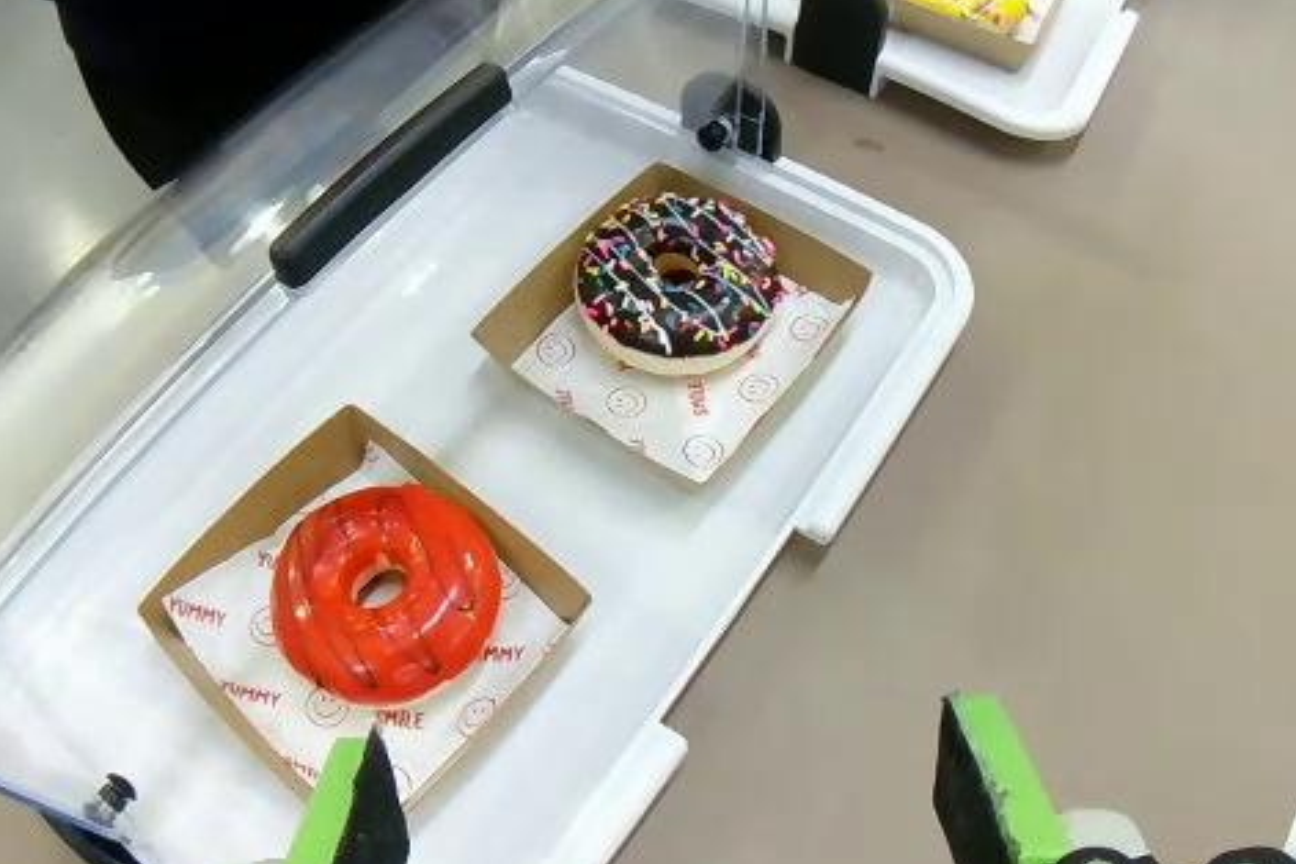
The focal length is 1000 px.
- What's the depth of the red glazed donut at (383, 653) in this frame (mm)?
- 358 mm
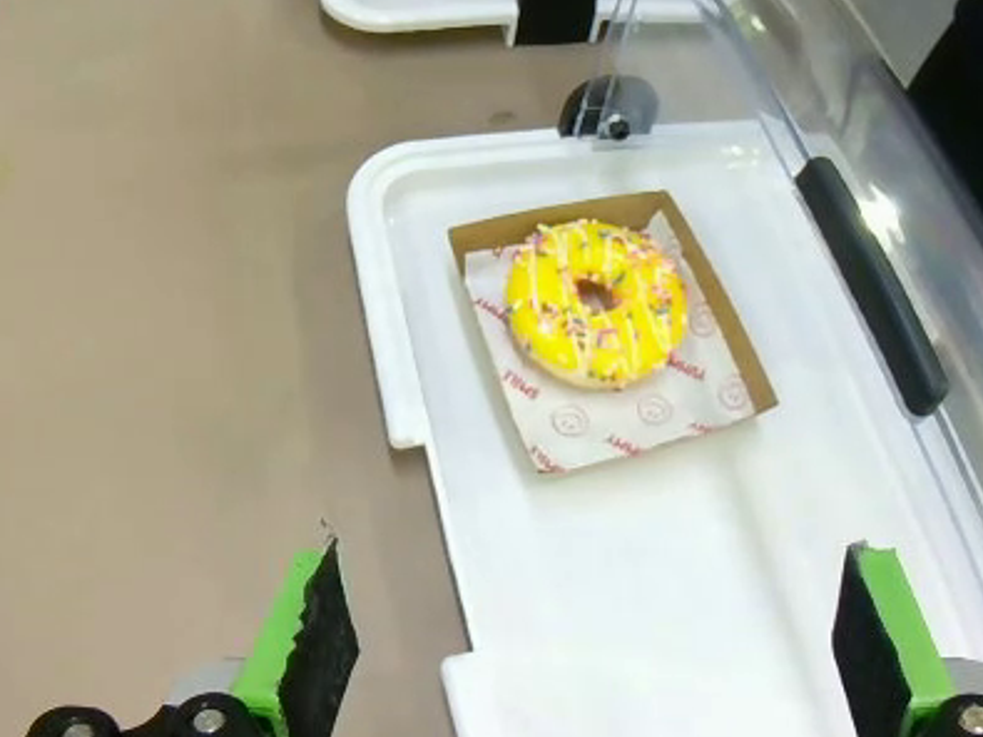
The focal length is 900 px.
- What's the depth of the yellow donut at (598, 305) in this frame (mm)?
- 451 mm
